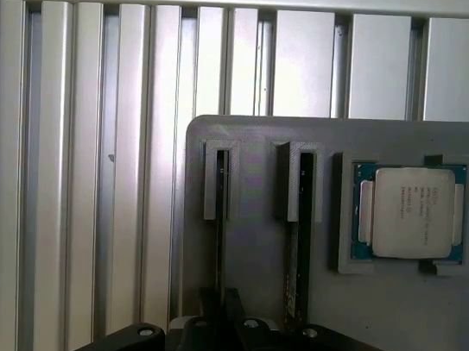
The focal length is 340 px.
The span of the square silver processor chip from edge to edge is 4 cm.
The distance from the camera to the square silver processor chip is 15 cm.
